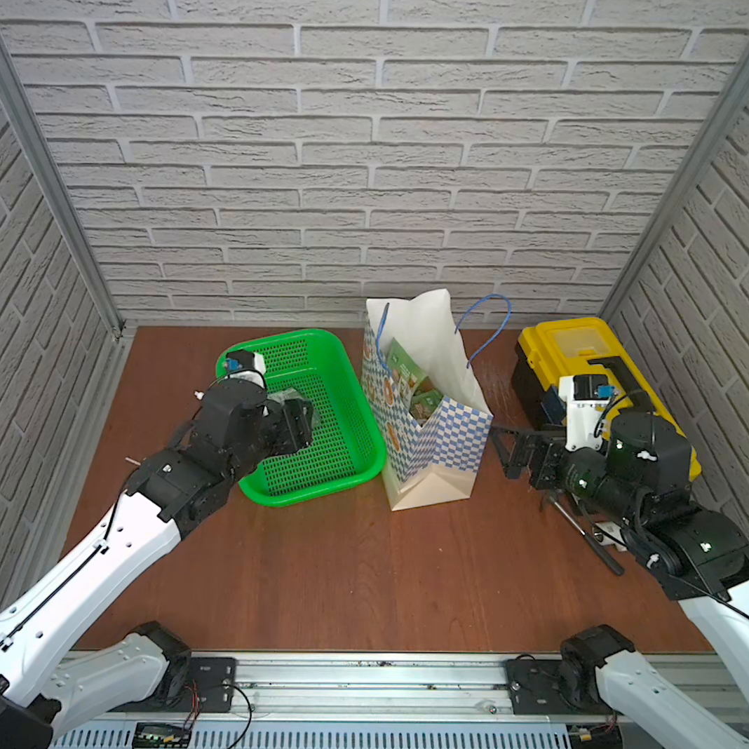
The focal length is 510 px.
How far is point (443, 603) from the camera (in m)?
0.836
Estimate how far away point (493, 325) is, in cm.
126.9
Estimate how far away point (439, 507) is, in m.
0.942
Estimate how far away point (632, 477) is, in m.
0.508
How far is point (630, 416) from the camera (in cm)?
52.7
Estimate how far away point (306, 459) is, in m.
0.992
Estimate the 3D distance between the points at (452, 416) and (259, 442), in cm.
31.7
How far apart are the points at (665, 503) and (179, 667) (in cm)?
60.8
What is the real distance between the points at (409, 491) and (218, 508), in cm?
45.4
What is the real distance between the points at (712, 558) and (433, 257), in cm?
79.4
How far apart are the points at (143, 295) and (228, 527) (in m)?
0.611
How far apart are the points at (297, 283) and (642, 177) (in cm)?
72.3
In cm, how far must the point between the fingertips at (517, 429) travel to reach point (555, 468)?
10.3
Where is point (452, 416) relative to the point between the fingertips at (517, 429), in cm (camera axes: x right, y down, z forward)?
-7.3, -1.1, 7.6
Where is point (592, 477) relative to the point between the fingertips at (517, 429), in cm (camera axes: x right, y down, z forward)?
3.4, 3.9, -13.5
